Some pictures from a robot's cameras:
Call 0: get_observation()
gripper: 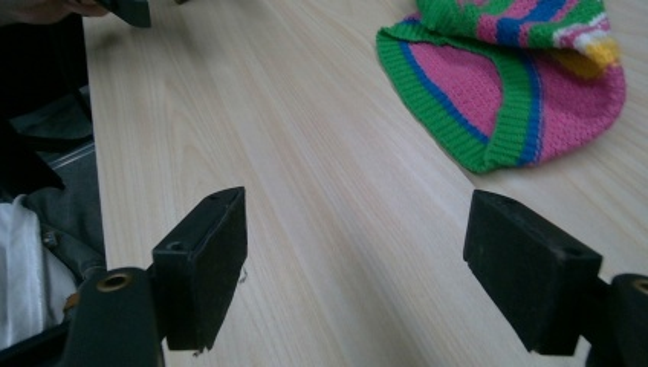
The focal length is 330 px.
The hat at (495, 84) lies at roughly 209 mm from the camera.
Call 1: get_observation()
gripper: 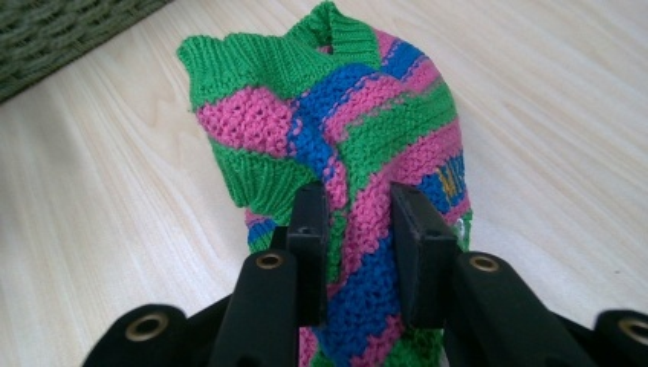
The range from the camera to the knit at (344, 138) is 98 mm.
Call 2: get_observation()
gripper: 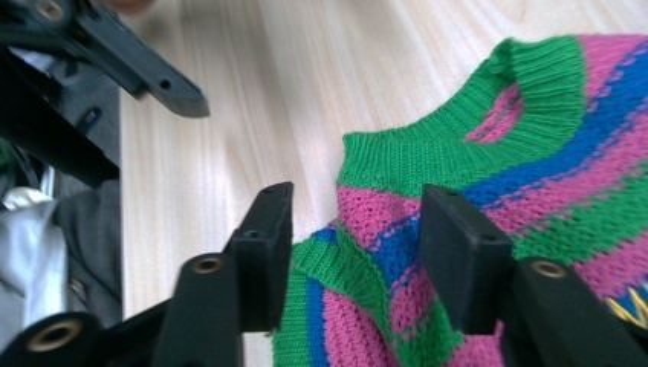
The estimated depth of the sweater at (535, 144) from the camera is 140 mm.
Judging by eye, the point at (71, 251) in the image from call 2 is 288 mm from the camera.
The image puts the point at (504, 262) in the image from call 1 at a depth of 67 mm.
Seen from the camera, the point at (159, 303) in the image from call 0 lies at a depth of 66 mm.
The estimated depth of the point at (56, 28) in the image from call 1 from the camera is 246 mm.
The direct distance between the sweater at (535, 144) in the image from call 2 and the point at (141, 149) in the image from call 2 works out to 207 mm.
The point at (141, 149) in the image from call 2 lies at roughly 197 mm from the camera.
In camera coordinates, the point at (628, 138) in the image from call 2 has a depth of 124 mm.
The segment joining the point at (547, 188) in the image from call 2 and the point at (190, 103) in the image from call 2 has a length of 125 mm.
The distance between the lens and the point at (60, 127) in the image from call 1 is 250 mm.
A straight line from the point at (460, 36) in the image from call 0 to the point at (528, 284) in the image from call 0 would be 206 mm long.
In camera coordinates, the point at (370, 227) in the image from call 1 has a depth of 89 mm.
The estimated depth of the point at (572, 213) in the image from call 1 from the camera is 173 mm.
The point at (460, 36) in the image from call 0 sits 228 mm from the camera.
